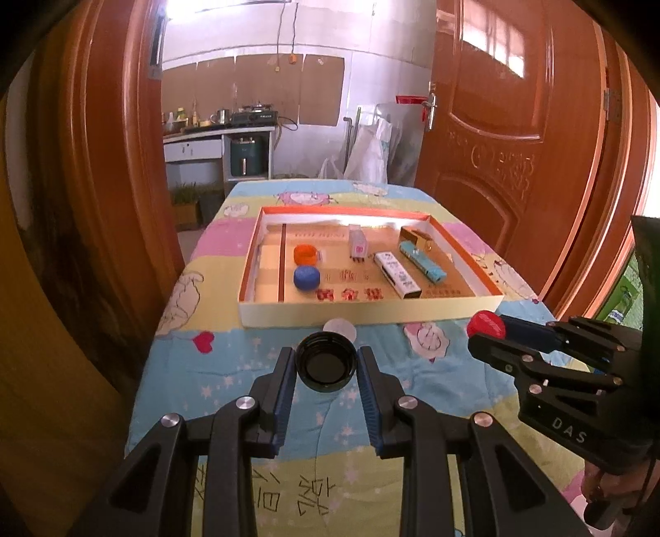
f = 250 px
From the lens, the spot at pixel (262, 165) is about 160.6 centimetres away.
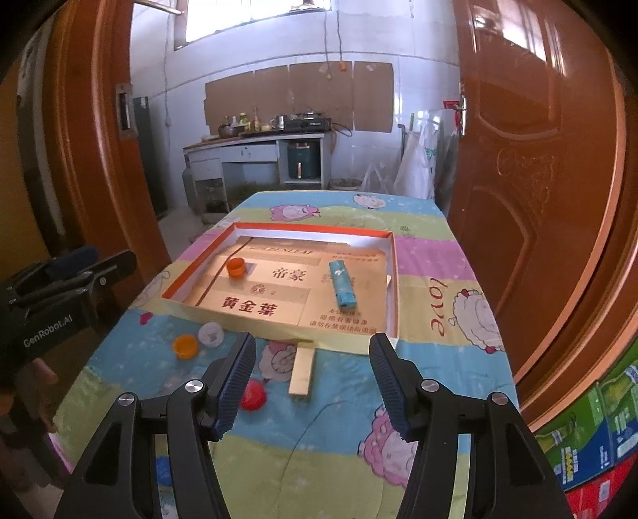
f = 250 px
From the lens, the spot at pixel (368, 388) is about 21.3 centimetres away.
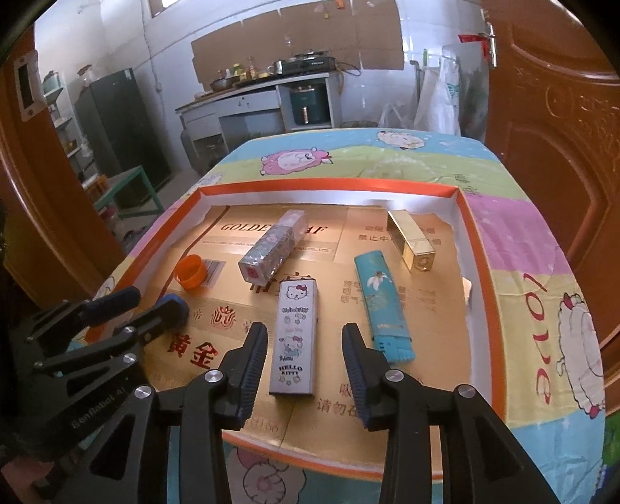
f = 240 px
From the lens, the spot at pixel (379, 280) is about 15.5 centimetres away.
